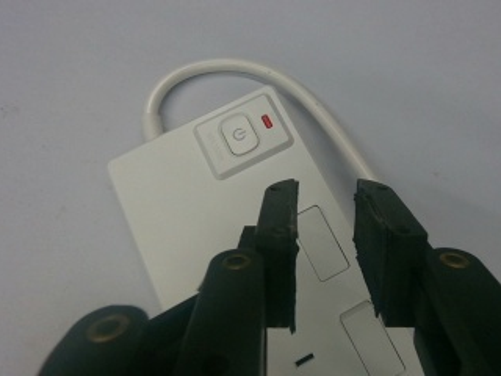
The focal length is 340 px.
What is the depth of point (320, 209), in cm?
14.5
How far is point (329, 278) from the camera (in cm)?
13.8
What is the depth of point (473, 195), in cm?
16.9
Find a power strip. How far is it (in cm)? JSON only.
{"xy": [193, 180], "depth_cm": 14.9}
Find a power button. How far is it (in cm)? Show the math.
Pixel: (240, 137)
Endpoints: (230, 116), (248, 151)
Apparent span = √((248 - 230)² + (151 - 116)²) = 39 px
True span ≈ 1.8 cm
Distance from the camera = focal length · true span / apparent span = 340 · 1.8 / 39 = 15.7 cm
